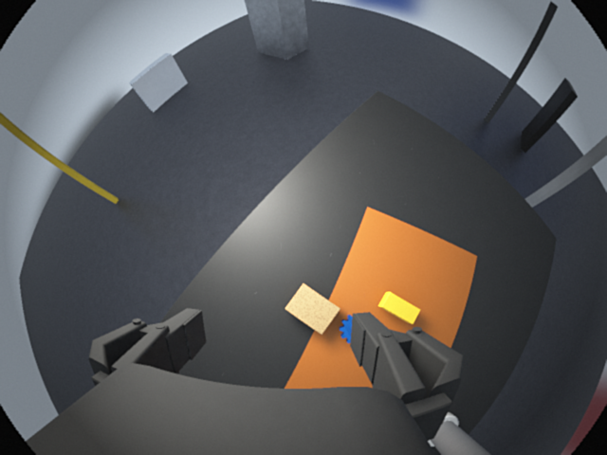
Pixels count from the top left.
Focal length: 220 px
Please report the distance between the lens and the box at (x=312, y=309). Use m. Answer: The depth is 0.373 m.
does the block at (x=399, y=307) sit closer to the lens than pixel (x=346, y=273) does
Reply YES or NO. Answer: YES
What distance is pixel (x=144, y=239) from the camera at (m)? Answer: Somewhere near 1.449 m.
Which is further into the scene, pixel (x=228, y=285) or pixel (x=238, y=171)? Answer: Pixel (x=238, y=171) is the more distant one.
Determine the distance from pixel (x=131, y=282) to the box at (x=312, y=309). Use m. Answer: Looks like 1.740 m.
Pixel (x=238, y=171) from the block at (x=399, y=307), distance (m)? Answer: Around 1.471 m, point to point.
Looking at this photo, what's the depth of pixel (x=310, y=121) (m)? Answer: It's roughly 1.633 m from the lens.
